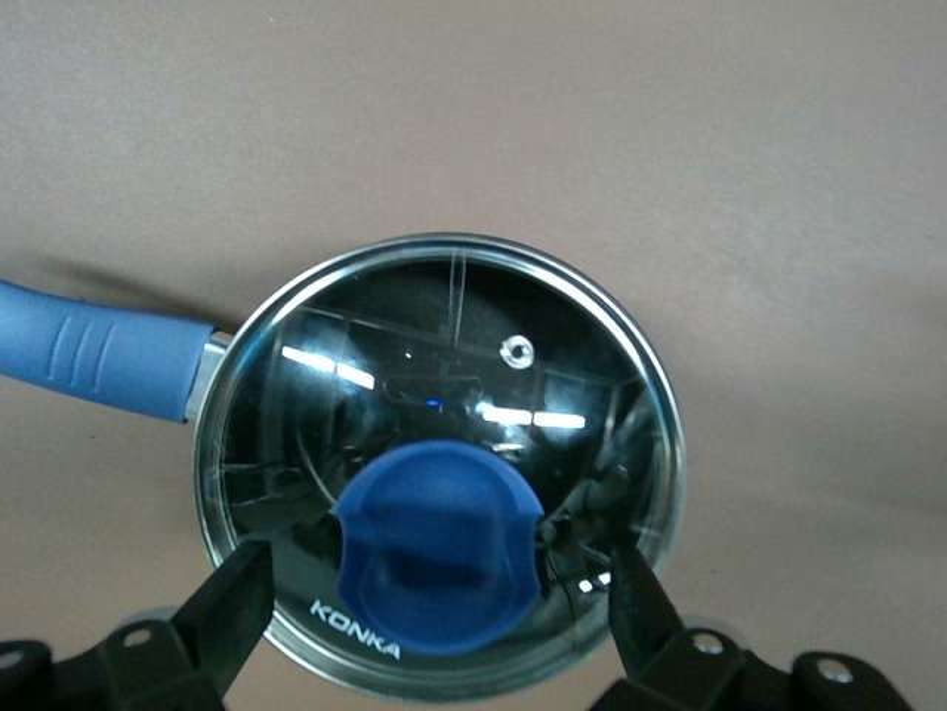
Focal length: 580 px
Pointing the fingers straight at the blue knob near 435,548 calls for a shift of 0.1 cm left and 1.1 cm up.
